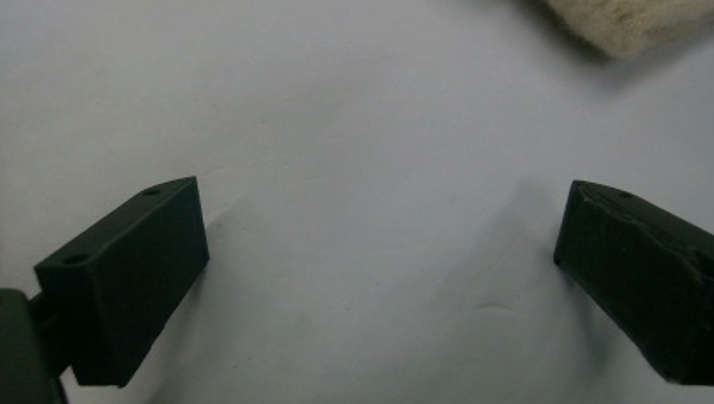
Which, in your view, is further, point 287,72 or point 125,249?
point 287,72

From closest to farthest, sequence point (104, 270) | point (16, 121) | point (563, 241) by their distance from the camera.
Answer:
point (104, 270) → point (563, 241) → point (16, 121)

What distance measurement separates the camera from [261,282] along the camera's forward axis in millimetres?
94

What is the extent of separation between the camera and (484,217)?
0.340 ft

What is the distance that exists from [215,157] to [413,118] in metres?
0.062

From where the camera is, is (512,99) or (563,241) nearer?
(563,241)

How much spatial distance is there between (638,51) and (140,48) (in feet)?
0.553

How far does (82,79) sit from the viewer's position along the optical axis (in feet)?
0.396

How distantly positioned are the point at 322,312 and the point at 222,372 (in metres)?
0.027

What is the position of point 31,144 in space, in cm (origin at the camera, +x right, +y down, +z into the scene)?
(-9.8, -1.7, 11.0)

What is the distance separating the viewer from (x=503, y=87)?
12.4 cm

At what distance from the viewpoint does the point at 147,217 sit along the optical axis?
0.222 feet

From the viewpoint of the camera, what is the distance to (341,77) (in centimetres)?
12.4

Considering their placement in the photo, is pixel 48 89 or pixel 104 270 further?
pixel 48 89

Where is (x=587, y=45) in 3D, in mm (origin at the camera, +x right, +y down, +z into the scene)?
(84, -57, 134)

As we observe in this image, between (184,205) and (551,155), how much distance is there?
0.103 m

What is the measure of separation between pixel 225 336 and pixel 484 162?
86 millimetres

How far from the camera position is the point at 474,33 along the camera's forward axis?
13.4 cm

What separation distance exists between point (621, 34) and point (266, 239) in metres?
0.128

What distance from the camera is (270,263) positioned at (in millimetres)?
97

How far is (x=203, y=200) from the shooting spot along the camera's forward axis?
10.4 centimetres

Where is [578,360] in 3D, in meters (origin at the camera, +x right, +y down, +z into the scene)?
(0.053, 0.038, 0.088)

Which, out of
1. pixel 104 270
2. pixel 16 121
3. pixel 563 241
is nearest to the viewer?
pixel 104 270
